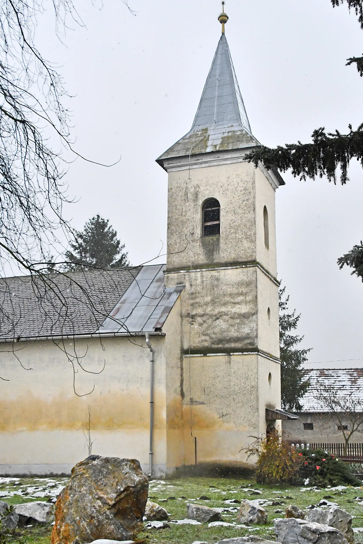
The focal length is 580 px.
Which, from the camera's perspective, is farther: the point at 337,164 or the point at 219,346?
the point at 219,346

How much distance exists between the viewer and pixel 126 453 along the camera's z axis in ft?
54.8

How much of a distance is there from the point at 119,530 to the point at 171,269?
13.2 metres

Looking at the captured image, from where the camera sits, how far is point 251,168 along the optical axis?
1948 centimetres

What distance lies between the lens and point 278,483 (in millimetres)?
14984

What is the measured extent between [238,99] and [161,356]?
10.5m

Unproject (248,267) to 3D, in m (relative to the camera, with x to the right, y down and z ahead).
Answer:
(2.17, -0.14, 18.71)

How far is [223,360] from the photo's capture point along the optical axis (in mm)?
18151

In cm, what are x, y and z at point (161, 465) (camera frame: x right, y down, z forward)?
(-56, 544, 1627)

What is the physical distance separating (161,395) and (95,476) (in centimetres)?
958

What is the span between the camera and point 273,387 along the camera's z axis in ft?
64.6

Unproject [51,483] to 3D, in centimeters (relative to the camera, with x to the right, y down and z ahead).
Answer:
(-336, 546, 1497)

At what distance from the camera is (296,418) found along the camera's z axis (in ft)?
63.5

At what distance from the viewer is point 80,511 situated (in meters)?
6.86

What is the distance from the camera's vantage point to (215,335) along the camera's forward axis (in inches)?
729

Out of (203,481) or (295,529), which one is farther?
(203,481)

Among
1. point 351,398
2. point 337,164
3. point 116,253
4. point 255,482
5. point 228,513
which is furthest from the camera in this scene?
point 116,253

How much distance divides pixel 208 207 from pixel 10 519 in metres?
13.8

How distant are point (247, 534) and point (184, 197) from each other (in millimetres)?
13931

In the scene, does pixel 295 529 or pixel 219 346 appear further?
pixel 219 346

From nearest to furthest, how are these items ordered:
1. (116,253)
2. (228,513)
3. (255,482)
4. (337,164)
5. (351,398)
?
(337,164) → (228,513) → (255,482) → (351,398) → (116,253)

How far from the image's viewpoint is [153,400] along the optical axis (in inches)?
660

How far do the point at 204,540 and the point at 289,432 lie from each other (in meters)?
28.8
